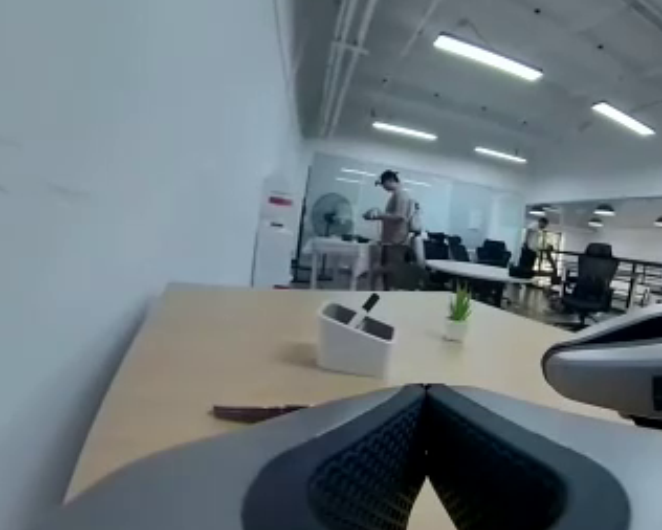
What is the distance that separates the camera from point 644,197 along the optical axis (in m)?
3.230

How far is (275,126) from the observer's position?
2.794 meters

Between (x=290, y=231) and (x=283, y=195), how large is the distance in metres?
0.311

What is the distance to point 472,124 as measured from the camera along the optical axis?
4.855 meters

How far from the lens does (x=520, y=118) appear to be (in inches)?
180.48

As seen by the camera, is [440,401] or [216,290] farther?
[216,290]

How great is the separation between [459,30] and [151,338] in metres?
4.401

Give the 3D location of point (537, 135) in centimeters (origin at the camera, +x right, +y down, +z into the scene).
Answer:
(365.7, -236.5, 458.0)

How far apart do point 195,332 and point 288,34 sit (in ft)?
8.277

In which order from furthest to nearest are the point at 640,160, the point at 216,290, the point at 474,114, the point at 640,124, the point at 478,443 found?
the point at 474,114 > the point at 640,160 > the point at 640,124 > the point at 216,290 > the point at 478,443

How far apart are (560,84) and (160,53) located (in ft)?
17.231

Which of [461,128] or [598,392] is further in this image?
[461,128]

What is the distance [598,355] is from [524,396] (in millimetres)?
379

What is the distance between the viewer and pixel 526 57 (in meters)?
3.162

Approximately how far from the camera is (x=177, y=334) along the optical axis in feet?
1.900

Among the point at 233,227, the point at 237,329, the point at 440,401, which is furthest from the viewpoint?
the point at 233,227

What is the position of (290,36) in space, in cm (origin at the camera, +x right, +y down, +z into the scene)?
(-44.3, -187.6, 231.8)

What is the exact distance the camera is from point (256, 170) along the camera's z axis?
7.563ft

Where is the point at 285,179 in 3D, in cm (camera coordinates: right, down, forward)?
(-41.0, -73.9, 276.5)

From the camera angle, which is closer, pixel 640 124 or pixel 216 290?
pixel 216 290

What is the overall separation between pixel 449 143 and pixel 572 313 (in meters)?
3.462

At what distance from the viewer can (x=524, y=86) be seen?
3843mm

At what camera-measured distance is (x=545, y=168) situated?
4.369 meters
